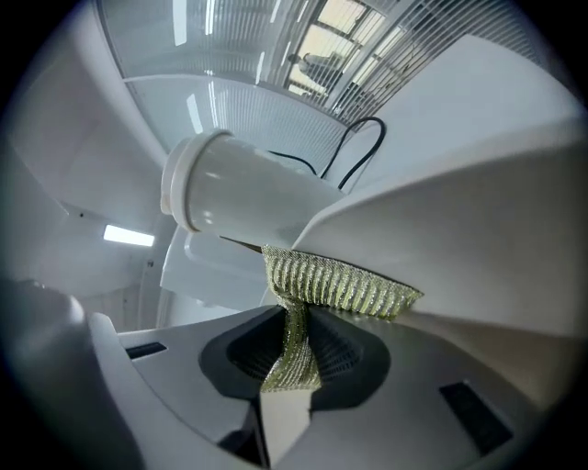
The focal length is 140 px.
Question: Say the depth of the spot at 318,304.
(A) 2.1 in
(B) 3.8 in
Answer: (B)

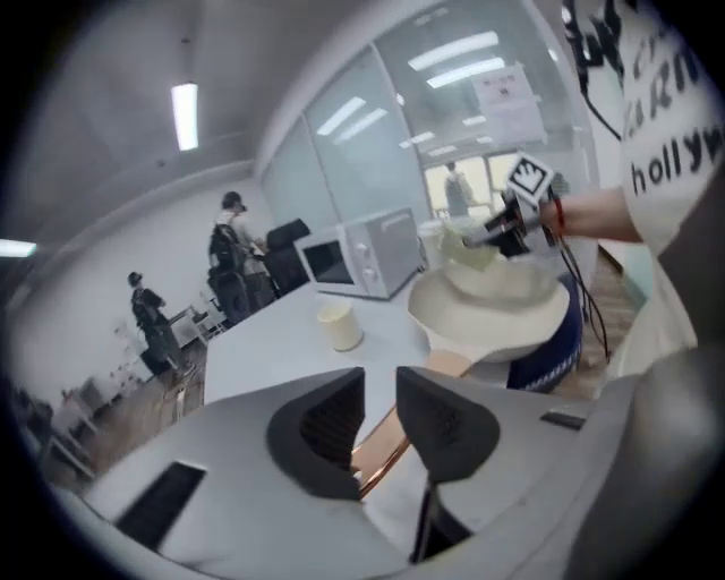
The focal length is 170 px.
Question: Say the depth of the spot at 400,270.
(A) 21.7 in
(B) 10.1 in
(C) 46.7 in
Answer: (A)

